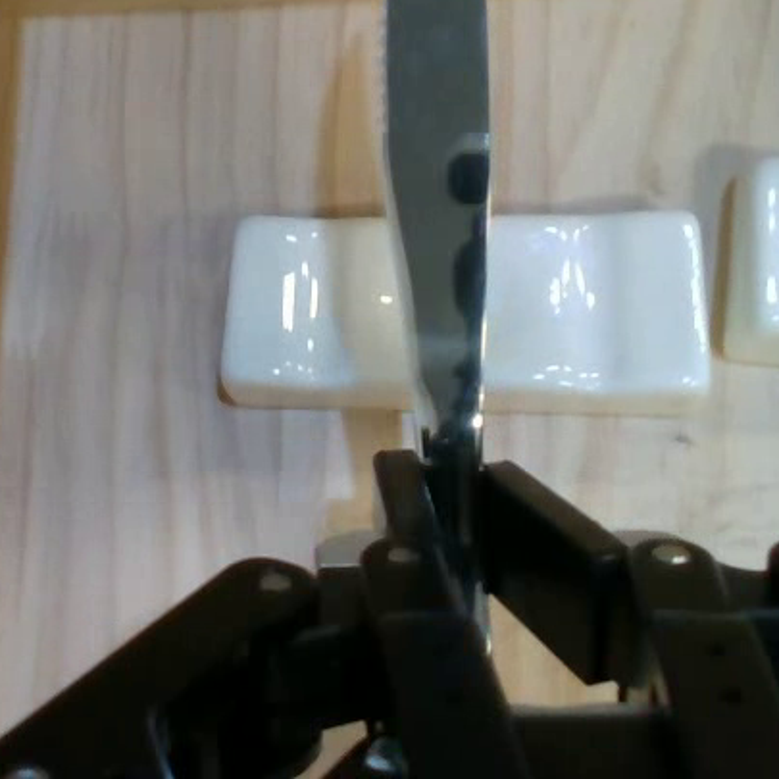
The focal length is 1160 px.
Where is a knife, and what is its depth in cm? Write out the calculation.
Pixel: (437, 116)
Edges: (389, 199), (487, 199)
Size in the image = 487 − 389 = 98 px
Physical size ≈ 1.4 cm
Distance = focal length × physical size ÷ size in the image = 1160 × 1.4 ÷ 98 = 16.6 cm
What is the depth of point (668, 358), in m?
0.25
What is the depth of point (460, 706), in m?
0.10
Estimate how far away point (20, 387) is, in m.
0.29
